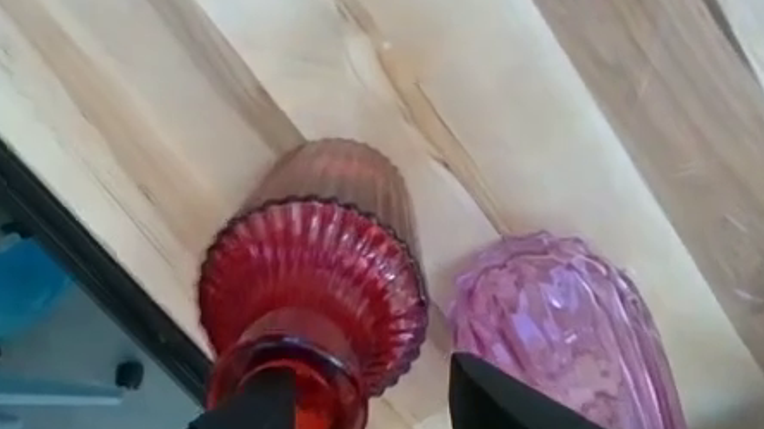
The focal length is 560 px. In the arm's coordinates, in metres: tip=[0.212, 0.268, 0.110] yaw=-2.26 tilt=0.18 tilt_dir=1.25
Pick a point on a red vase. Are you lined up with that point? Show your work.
Red vase: pixel (312, 281)
Where the gripper would land: (380, 342)
Error right in the image ≈ -0.016 m
Error up in the image ≈ 0.011 m
Image right, in the arm's axes = (cos(yaw), sin(yaw)) = (cos(-2.26), sin(-2.26)) = (-0.636, -0.772)
Image up, in the arm's axes = (-sin(yaw), cos(yaw)) = (0.772, -0.636)
Move = error right × image right + error up × image up = -0.016 × (-0.636, -0.772) + 0.011 × (0.772, -0.636) = (0.019, 0.005) m
New position = tip + move = (0.212, 0.268) + (0.019, 0.005) = (0.231, 0.273) m
Length of the move = √(0.019² + 0.005²) = 0.01965 m
Lined up (within 0.02 m)? 0.01965 < 0.02, so yes
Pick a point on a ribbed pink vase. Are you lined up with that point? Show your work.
Ribbed pink vase: pixel (548, 310)
Where the gripper would land: (380, 342)
Error right in the image ≈ 0.053 m
Error up in the image ≈ -0.025 m (measured parallel to the ground, though from here the point appears above the landing spot)
Image right, in the arm's axes = (cos(yaw), sin(yaw)) = (cos(-2.26), sin(-2.26)) = (-0.636, -0.772)
Image up, in the arm's axes = (-sin(yaw), cos(yaw)) = (0.772, -0.636)
Move = error right × image right + error up × image up = 0.053 × (-0.636, -0.772) + (-0.025) × (0.772, -0.636) = (-0.053, -0.025) m
New position = tip + move = (0.212, 0.268) + (-0.053, -0.025) = (0.159, 0.243) m
Length of the move = √((-0.053)² + (-0.025)²) = 0.059 m
Lined up (within 0.02 m)? 0.059 ≥ 0.02, so no
